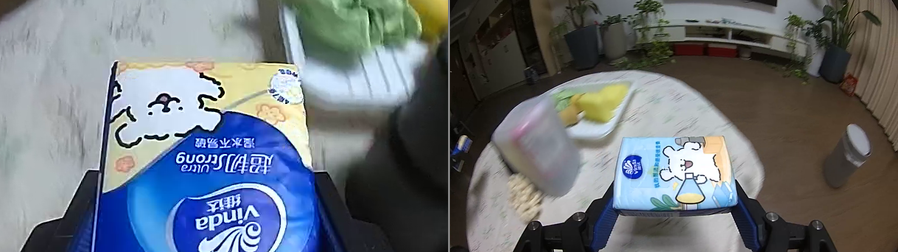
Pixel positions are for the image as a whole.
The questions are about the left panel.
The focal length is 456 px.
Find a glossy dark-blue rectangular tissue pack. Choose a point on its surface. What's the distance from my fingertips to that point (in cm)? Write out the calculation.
Where the fingertips would meet: at (203, 186), depth ~ 13.1 cm
Glossy dark-blue rectangular tissue pack: at (205, 194), depth ~ 9.8 cm
Ahead = object depth - fingertip depth = 9.8 - 13.1 = -3.3 cm
Right of the fingertips ~ 0.1 cm
Down from the fingertips ~ -0.7 cm
Distance = sqrt(ahead**2 + right**2 + down**2) = sqrt((-3.3)**2 + 0.1**2 + (-0.7)**2) = 3.4 cm
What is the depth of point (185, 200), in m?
0.097
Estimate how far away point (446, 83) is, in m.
0.168
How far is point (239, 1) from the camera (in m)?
0.377
